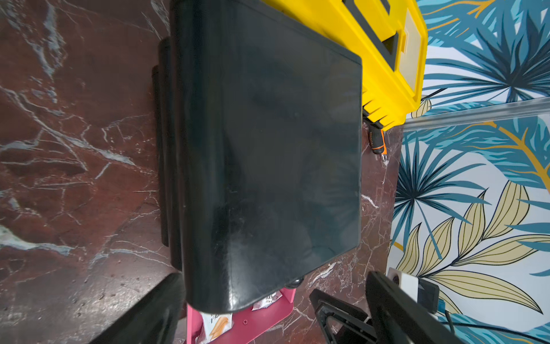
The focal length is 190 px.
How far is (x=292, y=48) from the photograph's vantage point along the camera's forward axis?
0.15 m

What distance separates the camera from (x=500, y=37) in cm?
39.5

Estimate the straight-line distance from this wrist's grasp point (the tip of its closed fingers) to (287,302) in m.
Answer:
0.29

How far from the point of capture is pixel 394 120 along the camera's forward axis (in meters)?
0.34

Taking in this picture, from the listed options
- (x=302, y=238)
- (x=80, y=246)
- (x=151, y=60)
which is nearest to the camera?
(x=302, y=238)

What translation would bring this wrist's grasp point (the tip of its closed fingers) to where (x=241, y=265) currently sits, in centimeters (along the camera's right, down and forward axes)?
(-2.2, 0.8, 3.2)

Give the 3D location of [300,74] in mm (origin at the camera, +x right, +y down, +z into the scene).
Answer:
(21, -72, 154)

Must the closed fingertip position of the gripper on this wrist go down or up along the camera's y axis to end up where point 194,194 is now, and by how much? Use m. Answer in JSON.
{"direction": "up", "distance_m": 0.037}

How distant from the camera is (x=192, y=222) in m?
0.12

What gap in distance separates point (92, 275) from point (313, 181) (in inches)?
10.55

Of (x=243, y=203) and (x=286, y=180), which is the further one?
(x=286, y=180)

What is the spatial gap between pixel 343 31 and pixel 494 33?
1.444ft

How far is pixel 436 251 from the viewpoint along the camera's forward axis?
0.64m

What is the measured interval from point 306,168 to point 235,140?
0.07 meters

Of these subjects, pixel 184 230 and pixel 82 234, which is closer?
pixel 184 230

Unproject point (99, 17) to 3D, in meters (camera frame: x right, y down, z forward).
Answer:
(-0.196, -0.162, 0.215)

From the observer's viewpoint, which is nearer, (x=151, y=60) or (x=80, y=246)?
(x=80, y=246)

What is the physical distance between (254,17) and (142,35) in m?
0.20

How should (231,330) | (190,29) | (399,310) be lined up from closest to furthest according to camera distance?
(399,310) < (190,29) < (231,330)

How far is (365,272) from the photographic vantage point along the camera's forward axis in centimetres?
60.8

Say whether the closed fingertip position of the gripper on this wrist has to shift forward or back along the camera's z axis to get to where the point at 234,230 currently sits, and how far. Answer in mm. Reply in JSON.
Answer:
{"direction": "forward", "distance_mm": 29}

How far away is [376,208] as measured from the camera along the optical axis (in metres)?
0.64

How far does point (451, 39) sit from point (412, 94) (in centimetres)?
24.2

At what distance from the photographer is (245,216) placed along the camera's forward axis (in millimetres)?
128

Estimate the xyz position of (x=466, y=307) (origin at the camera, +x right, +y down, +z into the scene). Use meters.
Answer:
(0.568, 0.376, 0.566)

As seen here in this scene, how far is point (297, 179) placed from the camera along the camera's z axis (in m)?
0.16

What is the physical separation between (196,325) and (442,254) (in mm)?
760
